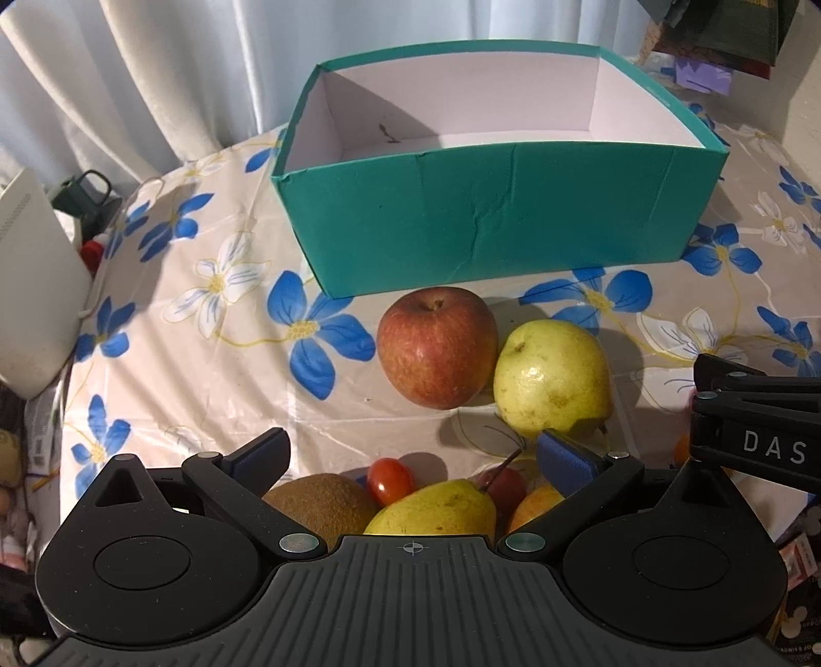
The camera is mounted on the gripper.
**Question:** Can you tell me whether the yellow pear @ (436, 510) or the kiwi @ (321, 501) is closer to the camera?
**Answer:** The closer one is the yellow pear.

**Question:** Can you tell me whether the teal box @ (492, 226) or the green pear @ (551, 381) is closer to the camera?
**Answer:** The closer one is the green pear.

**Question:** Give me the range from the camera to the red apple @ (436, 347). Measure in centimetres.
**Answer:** Approximately 17.6 centimetres.

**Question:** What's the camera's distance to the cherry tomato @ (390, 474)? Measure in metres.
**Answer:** It's 0.184 metres away.

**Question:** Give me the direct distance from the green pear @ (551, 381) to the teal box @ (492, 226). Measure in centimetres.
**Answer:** About 10.2 centimetres apart.

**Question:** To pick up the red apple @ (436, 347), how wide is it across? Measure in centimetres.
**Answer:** Probably around 6.1 centimetres.

